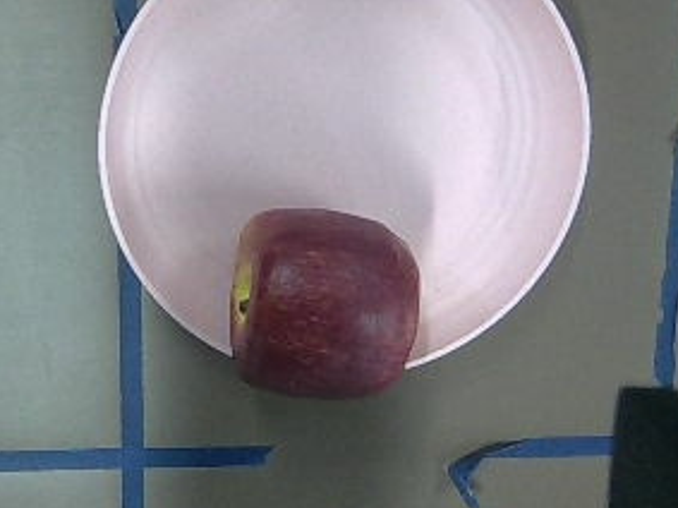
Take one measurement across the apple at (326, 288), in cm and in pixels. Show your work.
Actual size ≈ 7.0 cm
Edges: (320, 396), (332, 212)
Apparent size = √((332 − 320)² + (396 − 212)²) = 184 px
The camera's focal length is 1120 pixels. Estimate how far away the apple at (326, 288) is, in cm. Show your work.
Distance = focal length × actual size / apparent size = 1120 × 7.0 / 184 = 42.6 cm
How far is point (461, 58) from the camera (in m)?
0.467
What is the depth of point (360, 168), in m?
0.478
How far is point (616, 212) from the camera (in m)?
0.489
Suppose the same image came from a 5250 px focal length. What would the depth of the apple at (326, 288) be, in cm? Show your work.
Distance = focal length × actual size / apparent size = 5250 × 7.0 / 184 = 199.7 cm
